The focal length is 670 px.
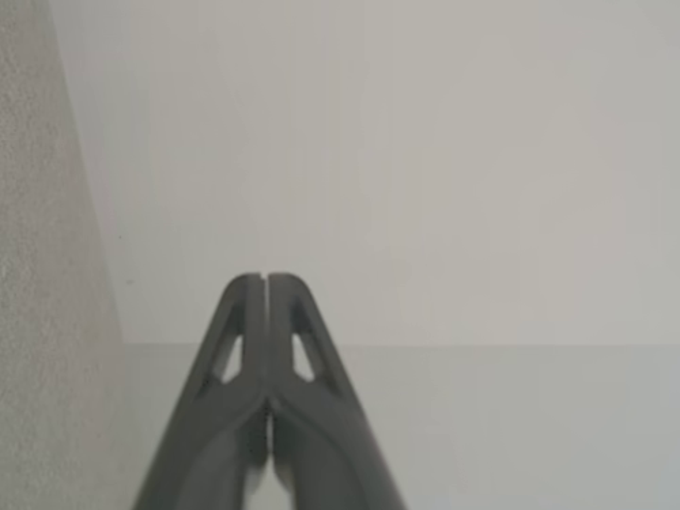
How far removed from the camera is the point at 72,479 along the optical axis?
1.249 feet

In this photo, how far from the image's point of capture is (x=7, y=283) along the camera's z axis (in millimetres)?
287

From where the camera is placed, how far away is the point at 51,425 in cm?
34.6

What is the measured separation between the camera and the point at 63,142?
0.365 m

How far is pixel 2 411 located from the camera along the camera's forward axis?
0.931 ft

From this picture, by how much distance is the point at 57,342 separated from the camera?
13.86 inches

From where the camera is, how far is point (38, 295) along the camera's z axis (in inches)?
12.82

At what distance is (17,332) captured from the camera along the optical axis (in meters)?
0.298

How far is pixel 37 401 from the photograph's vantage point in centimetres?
32.5
